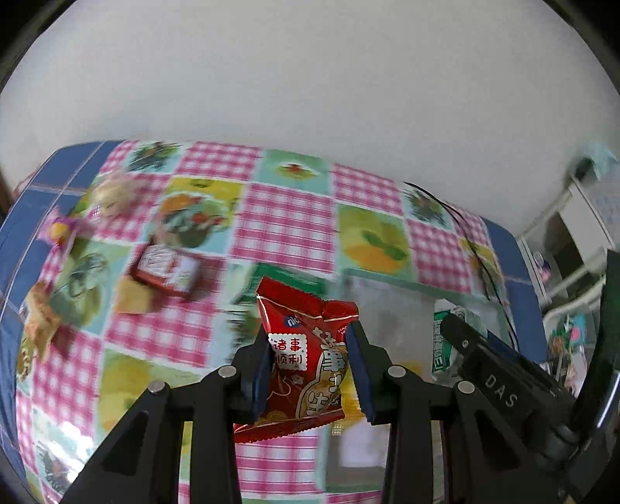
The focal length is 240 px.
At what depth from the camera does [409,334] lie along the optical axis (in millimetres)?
259

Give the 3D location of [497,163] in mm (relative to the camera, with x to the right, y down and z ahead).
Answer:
(404, -222, 354)

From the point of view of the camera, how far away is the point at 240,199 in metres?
0.296

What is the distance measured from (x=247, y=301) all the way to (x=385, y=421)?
0.198 metres

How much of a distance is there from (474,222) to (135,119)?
72.4 cm

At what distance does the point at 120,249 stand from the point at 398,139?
1.494 feet

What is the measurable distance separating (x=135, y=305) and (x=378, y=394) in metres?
0.220

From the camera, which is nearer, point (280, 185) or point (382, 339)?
point (382, 339)

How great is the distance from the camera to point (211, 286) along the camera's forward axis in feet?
0.777

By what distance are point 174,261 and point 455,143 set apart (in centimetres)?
48.8

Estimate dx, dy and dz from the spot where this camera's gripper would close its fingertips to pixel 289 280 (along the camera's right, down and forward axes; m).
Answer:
(-0.019, -0.021, 0.103)

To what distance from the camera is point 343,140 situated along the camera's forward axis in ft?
1.180

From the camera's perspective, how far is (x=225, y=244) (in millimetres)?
262

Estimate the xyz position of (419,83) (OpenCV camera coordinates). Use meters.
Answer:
(0.178, -0.294, 0.266)

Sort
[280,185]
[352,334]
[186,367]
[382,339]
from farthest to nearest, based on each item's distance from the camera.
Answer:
[280,185], [382,339], [186,367], [352,334]

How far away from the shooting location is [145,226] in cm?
24.6

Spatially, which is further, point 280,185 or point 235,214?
point 280,185

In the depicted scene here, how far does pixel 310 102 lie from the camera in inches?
12.18

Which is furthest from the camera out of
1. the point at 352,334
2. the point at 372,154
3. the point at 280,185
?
the point at 372,154

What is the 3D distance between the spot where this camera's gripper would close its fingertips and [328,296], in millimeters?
132

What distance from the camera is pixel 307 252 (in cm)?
28.0

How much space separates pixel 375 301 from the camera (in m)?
0.270

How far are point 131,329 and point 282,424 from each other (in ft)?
0.655

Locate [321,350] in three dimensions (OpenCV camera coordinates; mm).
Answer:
(6, 37, 100)

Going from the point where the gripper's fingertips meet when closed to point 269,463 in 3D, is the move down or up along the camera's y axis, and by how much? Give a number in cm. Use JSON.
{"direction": "down", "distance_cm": 14.6}

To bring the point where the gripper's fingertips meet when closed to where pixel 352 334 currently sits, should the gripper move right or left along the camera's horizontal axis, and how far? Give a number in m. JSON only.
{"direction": "right", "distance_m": 0.020}

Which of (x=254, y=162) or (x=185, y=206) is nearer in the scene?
(x=185, y=206)
